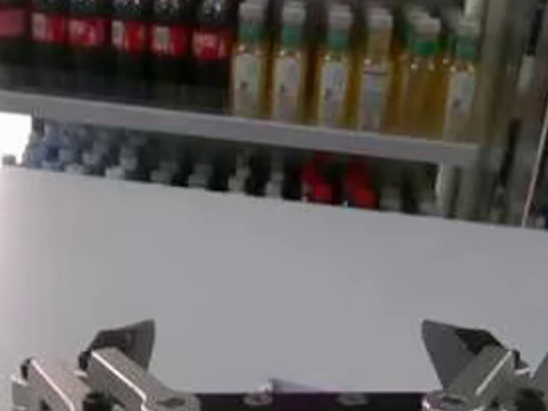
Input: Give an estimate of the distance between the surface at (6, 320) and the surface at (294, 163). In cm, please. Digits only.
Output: 97
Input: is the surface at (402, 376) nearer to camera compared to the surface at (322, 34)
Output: Yep
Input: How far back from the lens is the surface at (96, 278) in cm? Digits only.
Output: 45
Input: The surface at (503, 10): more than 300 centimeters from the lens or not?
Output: Nope
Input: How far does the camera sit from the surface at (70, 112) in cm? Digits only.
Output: 111
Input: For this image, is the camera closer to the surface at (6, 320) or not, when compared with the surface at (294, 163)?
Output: Yep
